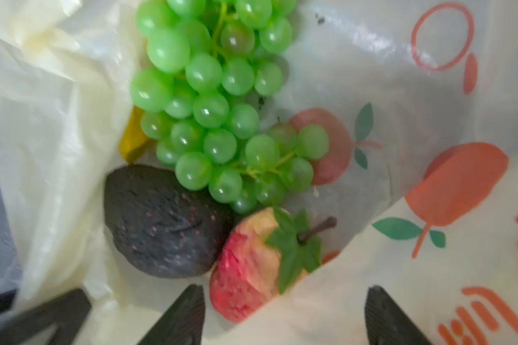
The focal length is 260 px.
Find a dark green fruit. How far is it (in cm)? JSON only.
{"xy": [171, 226], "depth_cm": 13.3}
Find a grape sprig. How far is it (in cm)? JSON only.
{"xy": [214, 27], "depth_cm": 13.8}
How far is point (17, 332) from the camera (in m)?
0.114
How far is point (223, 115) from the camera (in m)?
0.139
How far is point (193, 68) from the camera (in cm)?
12.8
